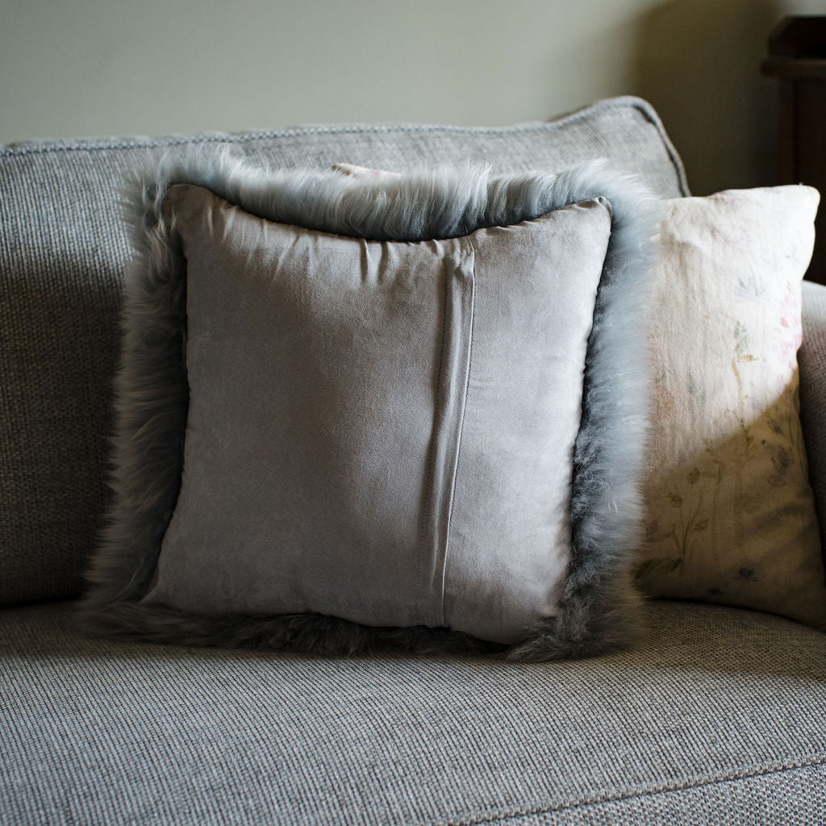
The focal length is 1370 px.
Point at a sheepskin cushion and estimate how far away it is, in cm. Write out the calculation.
Pixel: (377, 412)
Edge pixels: (117, 466), (642, 358)
Apparent span = √((642 - 117)² + (466 - 358)²) = 536 px
Physical span ≈ 46.0 cm
Distance = focal length × physical span / apparent span = 1370 × 46.0 / 536 = 117.6 cm
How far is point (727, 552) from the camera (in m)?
1.287
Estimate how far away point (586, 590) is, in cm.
119.6
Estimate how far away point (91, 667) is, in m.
1.175
